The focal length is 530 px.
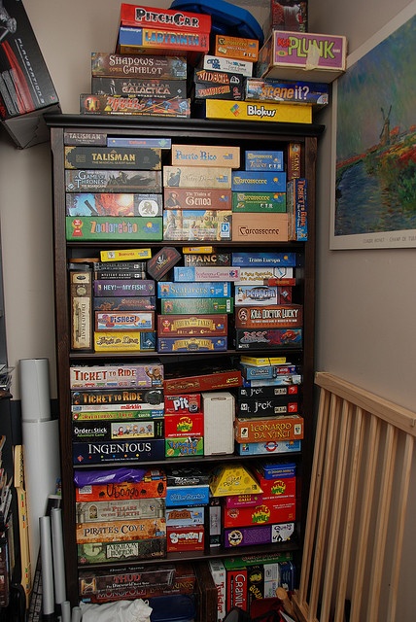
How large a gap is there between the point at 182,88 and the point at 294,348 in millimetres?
1090

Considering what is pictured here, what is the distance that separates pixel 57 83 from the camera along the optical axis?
7.25 feet

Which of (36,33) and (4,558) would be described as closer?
(4,558)

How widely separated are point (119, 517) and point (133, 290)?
0.89 metres

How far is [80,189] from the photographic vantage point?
1.94 m

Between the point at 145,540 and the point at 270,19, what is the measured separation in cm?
210

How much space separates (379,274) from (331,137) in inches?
25.0

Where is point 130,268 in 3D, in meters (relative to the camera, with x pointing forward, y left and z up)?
(2.03, 0.30, 0.16)

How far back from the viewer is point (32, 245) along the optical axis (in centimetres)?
225

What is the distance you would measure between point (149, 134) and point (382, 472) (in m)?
1.44

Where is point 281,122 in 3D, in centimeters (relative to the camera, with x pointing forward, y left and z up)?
(201, -28, 72)

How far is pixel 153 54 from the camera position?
193 centimetres

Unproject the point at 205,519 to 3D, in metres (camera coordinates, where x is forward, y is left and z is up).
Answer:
(2.16, 0.01, -0.86)

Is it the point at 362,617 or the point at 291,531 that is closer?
the point at 362,617

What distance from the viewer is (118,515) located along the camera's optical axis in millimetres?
2055

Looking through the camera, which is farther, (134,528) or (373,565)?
(134,528)

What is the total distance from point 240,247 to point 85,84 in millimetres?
957

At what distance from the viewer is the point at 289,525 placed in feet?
7.15

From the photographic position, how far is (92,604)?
2.06 meters

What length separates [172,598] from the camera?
2123 millimetres

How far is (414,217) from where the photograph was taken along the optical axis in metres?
1.50
